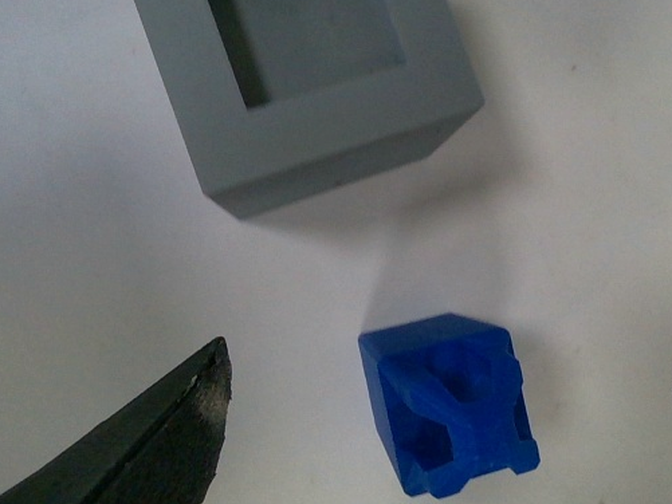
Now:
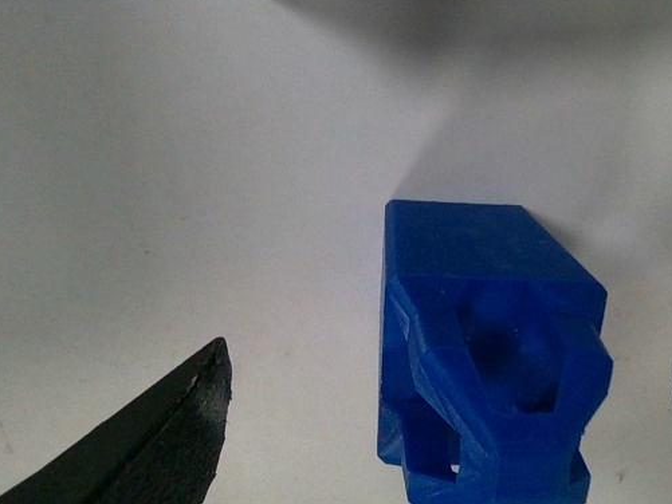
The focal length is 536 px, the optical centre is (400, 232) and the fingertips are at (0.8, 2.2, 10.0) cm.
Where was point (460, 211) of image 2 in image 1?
[410, 325]
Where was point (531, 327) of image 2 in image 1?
[473, 368]
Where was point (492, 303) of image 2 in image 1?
[444, 358]
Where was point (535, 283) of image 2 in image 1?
[464, 338]
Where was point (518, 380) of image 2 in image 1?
[474, 398]
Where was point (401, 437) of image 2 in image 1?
[415, 464]
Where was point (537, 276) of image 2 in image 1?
[464, 334]
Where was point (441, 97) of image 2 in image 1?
[375, 256]
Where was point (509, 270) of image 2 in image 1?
[447, 337]
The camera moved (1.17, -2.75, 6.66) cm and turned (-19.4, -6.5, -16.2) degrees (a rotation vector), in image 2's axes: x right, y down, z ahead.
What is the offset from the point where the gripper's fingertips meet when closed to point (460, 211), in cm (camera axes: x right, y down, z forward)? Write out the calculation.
Same point in image 1: (410, 325)
Lens distortion: small
With the camera's turn undone = (410, 325) rotated by (19.4, 6.5, 16.2) degrees = (470, 152)
Parallax in y = 152 - 211 = -59 px
Pixels from centre = 152 - 232 = -80 px
Depth = (focal length * move down - pixels from centre * move ahead) / parallax = (536 * (-2.75) - (-80) * 6.66) / (-59) = (-1474 - (-532.8)) / (-59) = -941.2 / (-59) = 16.0 cm
Right of the camera = (x - centre x) * depth / focal length = (460 - 400) * 16.0 / 536 = 1.8 cm
Down from the camera = (y - centre y) * depth / focal length = (211 - 232) * 16.0 / 536 = -0.6 cm
Offset = (right, down, depth) - fingertips = (1.8, -0.6, 16.0) - (0.8, 2.2, 10.0) = (1.0, -2.8, 6.0) cm
Is that point where the fingertips would close? no
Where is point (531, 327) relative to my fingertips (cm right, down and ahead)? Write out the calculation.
Same point in image 1: (473, 368)
Lens distortion: small
With the camera's turn undone = (473, 368) rotated by (19.4, 6.5, 16.2) degrees = (517, 210)
Parallax in y = 210 - 327 = -117 px
Pixels from centre = 210 - 232 = -22 px
Depth = (focal length * move down - pixels from centre * move ahead) / parallax = (536 * (-2.75) - (-22) * 6.66) / (-117) = (-1474 - (-146.52)) / (-117) = -1327.48 / (-117) = 11.3 cm
Right of the camera = (x - centre x) * depth / focal length = (531 - 400) * 11.3 / 536 = 2.8 cm
Down from the camera = (y - centre y) * depth / focal length = (327 - 232) * 11.3 / 536 = 2.0 cm
Offset = (right, down, depth) - fingertips = (2.8, 2.0, 11.3) - (0.8, 2.2, 10.0) = (2.0, -0.2, 1.3) cm
Is that point where the fingertips would close? maybe
